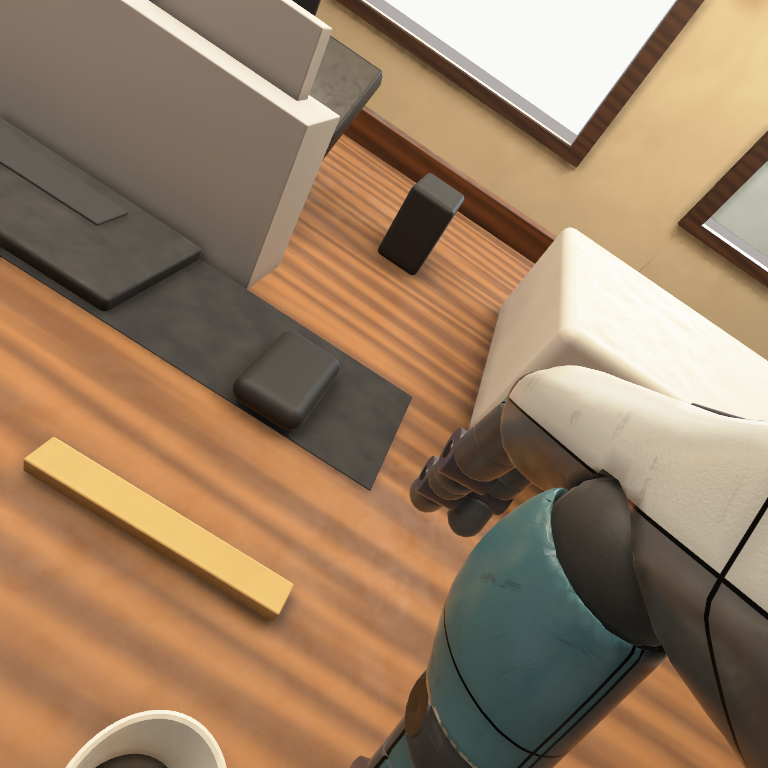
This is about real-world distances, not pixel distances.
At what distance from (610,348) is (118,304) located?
0.576 metres

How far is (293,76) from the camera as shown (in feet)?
1.857

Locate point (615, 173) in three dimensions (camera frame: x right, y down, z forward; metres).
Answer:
(1.226, -1.115, 2.589)

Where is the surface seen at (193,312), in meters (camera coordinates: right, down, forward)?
(-0.237, -0.089, 0.607)

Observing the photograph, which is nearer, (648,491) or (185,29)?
(648,491)

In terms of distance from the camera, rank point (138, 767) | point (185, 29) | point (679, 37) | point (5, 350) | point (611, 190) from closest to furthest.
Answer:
point (138, 767) → point (5, 350) → point (185, 29) → point (679, 37) → point (611, 190)

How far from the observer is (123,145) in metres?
0.624

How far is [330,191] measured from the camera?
1044 millimetres

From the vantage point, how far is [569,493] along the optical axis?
9.7 centimetres

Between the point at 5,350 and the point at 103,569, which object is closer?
the point at 103,569

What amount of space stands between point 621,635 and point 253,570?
38.2cm

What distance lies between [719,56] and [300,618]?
2.941m

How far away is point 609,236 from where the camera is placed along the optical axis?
2762mm

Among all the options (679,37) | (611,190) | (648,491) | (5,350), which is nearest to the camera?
(648,491)

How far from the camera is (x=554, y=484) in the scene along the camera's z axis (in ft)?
0.385

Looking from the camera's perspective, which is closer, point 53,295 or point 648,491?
point 648,491

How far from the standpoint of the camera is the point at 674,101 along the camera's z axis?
7.728 ft

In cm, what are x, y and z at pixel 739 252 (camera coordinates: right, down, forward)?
(187.3, -69.3, 257.5)

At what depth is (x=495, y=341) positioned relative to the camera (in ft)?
2.864

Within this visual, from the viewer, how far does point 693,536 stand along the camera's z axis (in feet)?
0.236

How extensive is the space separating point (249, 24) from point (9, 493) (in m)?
0.538

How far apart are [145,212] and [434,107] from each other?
246.0 cm

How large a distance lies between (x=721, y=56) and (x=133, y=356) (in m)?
2.872
